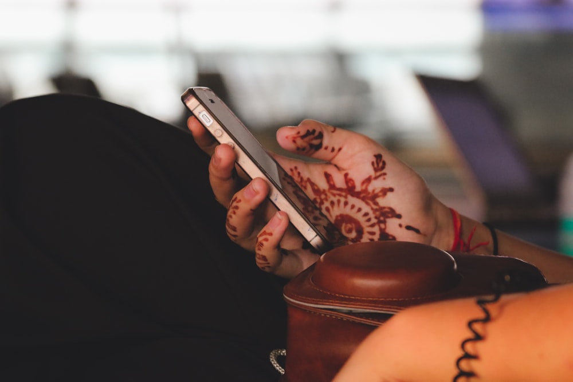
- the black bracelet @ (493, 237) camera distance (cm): 63.3
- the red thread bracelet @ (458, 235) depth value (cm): 62.9
